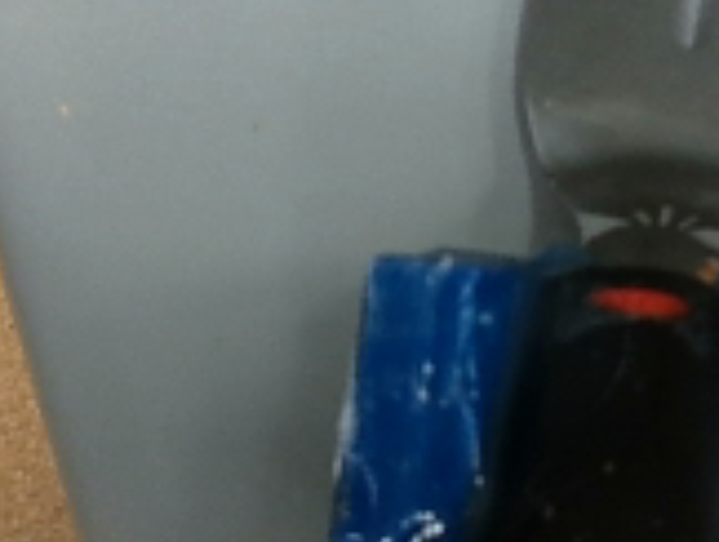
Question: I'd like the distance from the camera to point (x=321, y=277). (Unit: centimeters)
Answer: 17.6 cm

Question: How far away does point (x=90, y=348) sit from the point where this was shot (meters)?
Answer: 0.181 m

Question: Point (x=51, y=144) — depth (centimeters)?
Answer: 19.0 cm

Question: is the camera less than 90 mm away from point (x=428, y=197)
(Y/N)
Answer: N

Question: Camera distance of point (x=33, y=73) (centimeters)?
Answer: 19.4 cm

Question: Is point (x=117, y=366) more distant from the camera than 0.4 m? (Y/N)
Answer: N

